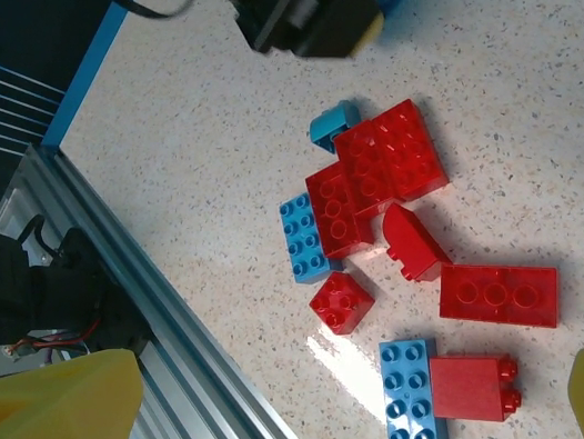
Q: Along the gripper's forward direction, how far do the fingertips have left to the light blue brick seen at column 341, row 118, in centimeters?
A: 24.3 centimeters
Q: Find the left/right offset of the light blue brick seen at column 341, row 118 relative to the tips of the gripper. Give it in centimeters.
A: Left 0.7 centimeters
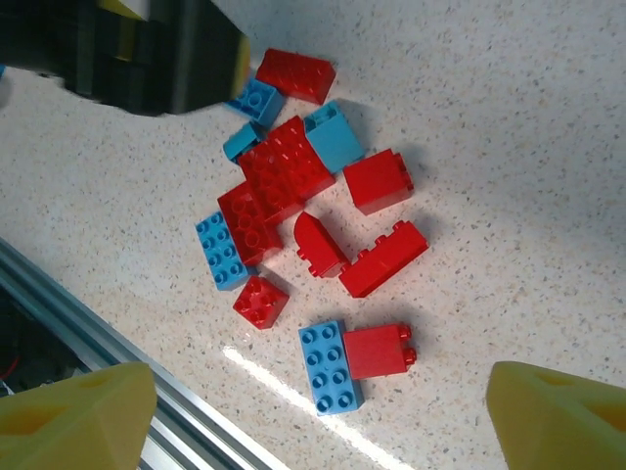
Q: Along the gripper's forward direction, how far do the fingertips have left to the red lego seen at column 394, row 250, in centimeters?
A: 16.3 centimeters
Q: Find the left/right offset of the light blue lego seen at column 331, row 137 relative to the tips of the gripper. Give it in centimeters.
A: Right 1.0 centimeters
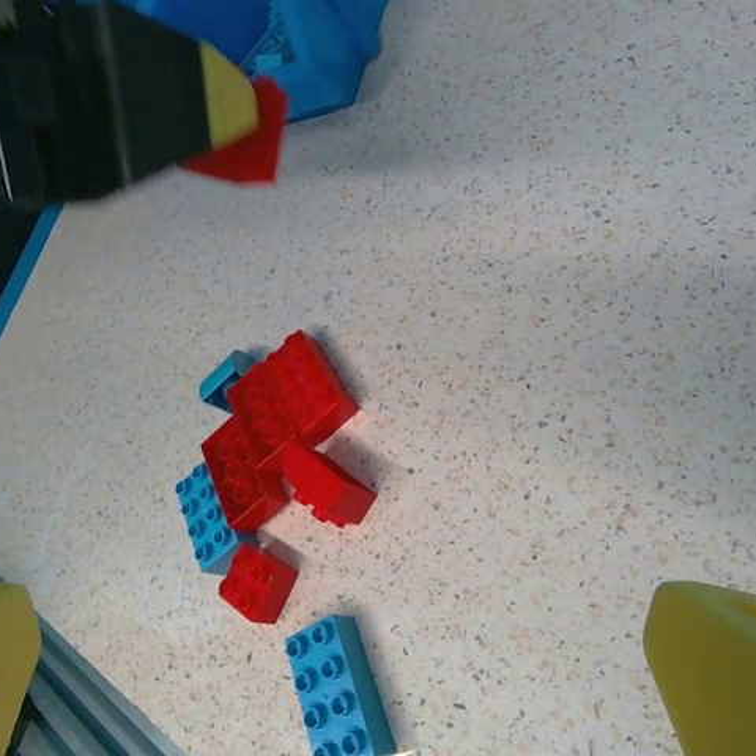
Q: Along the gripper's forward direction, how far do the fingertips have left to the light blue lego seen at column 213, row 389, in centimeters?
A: 28.0 centimeters
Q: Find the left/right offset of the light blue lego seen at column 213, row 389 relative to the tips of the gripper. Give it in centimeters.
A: Left 7.6 centimeters
